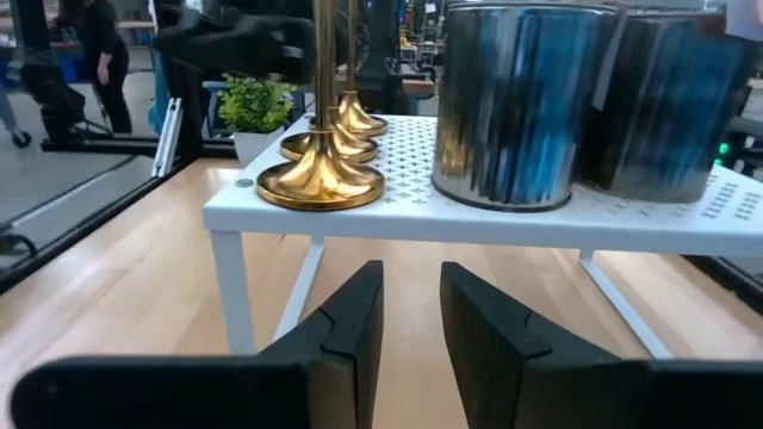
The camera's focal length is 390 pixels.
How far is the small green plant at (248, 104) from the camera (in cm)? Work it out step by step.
Physical size ≈ 11.1 cm
Edges: (221, 102), (291, 108)
Apparent size = √((291 − 221)² + (108 − 102)²) = 70 px
Depth = focal length × physical size / apparent size = 390 × 11.1 / 70 = 61.8 cm
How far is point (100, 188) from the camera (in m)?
0.573
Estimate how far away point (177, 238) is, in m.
0.451
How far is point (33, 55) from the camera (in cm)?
68.0
